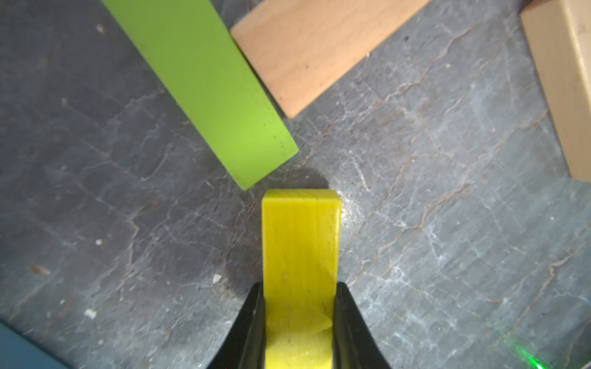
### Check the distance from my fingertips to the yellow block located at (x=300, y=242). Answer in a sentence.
The gap between the jaw tips and the yellow block located at (x=300, y=242) is about 1.4 in.

